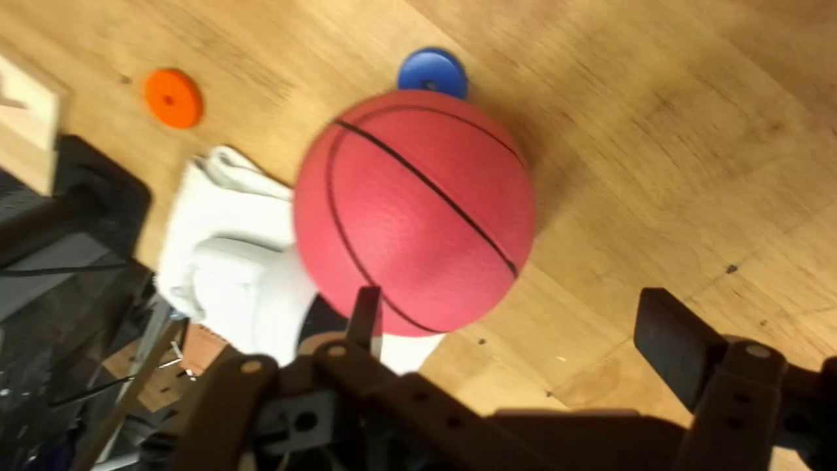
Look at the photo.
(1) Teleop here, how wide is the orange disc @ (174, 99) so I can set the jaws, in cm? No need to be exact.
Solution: ~4 cm
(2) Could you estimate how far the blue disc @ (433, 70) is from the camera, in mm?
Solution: ~245 mm
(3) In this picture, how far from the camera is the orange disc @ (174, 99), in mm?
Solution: ~295 mm
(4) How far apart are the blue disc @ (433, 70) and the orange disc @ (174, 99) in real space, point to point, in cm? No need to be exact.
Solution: ~17 cm
